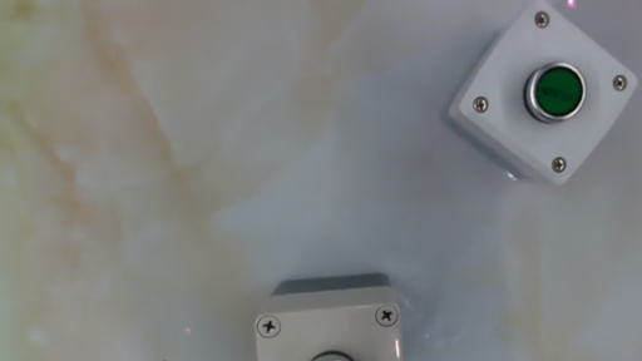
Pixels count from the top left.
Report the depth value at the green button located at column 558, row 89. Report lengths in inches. approx. 11.2 in
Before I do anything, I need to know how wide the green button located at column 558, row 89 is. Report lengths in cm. approx. 2.4 cm
